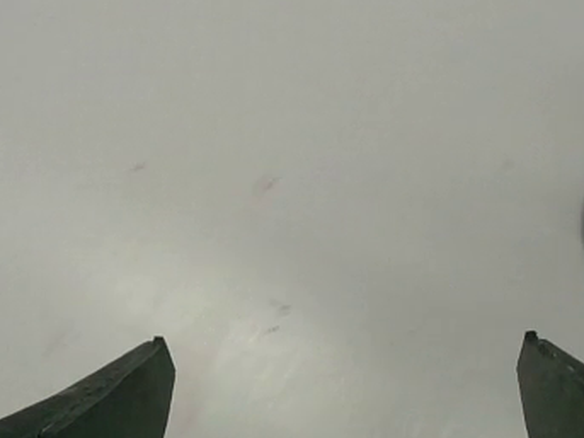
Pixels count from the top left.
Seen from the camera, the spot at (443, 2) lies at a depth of 425 mm.
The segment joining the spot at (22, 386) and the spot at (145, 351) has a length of 278 mm.
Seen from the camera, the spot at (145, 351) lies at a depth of 140 mm.
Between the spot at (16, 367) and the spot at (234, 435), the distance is 135 mm.
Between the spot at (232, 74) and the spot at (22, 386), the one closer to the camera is the spot at (22, 386).
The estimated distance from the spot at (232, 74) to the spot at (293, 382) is 204 mm.
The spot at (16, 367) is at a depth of 388 mm.
